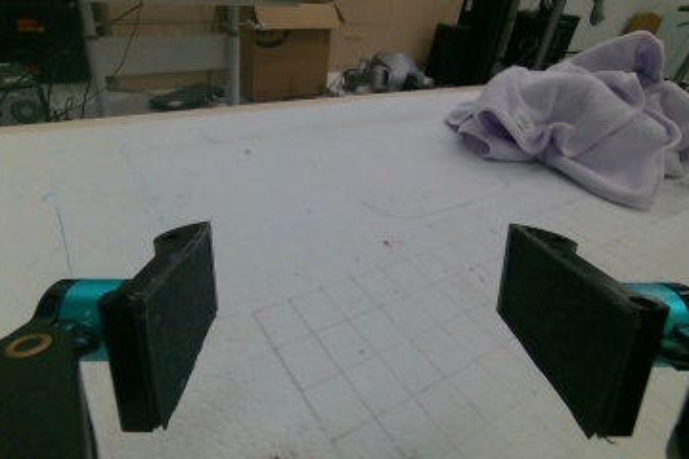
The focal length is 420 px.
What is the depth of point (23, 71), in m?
1.39
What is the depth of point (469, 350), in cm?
19.4
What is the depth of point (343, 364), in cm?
18.0
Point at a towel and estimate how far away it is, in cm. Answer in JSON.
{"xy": [594, 119], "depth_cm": 36.4}
